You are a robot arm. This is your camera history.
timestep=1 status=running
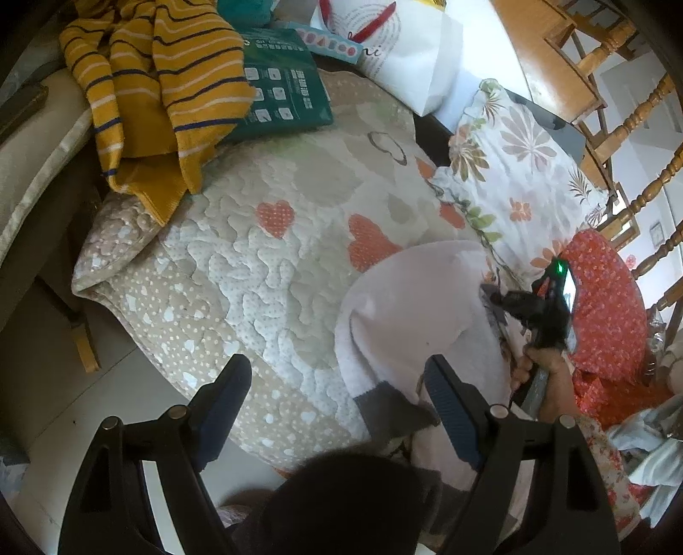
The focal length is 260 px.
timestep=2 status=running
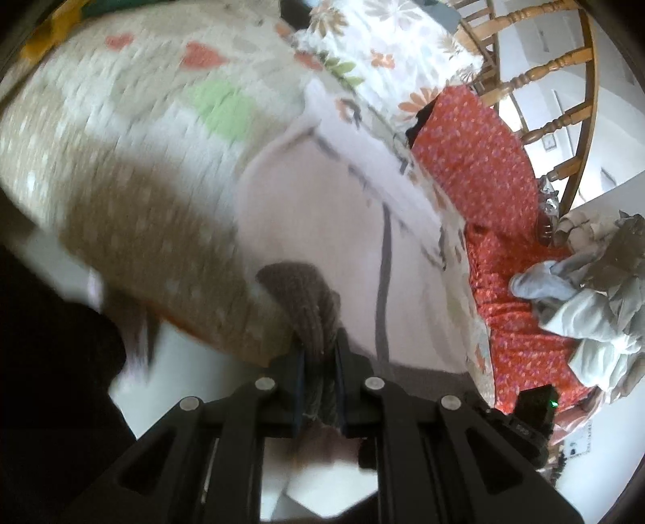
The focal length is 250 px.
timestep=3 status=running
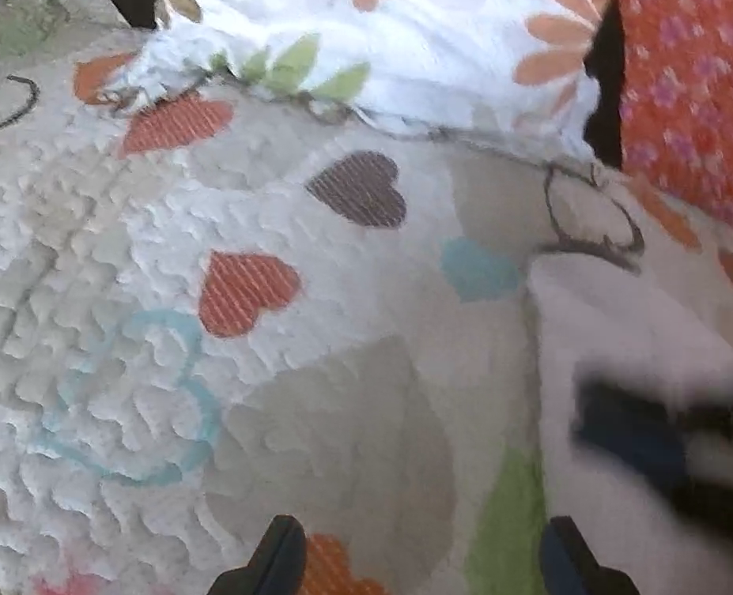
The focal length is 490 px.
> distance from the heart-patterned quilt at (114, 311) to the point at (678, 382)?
Approx. 315 millimeters.
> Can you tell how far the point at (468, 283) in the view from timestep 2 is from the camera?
Approx. 672 millimeters.
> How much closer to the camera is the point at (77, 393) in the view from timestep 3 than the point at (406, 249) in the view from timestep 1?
151 millimeters.
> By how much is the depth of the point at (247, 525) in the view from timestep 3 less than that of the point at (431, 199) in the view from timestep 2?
421 millimeters.
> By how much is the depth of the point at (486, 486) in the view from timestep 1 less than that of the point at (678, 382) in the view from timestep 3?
193 millimeters.
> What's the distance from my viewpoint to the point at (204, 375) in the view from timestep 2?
Approx. 125 millimeters.
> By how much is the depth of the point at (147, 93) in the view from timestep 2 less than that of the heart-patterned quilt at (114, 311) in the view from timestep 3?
97 millimeters.
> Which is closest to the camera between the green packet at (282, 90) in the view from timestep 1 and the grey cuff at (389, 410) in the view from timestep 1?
The grey cuff.
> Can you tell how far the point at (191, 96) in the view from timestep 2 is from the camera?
Approx. 171 millimeters.
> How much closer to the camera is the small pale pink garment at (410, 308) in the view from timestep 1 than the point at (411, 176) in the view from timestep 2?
213 millimeters.
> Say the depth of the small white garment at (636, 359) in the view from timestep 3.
Approx. 239 millimeters.
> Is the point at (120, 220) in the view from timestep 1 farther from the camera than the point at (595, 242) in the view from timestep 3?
No.
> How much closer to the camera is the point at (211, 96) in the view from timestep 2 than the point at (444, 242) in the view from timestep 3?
126 millimeters.
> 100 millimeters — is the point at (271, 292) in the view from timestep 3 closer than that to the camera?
No.
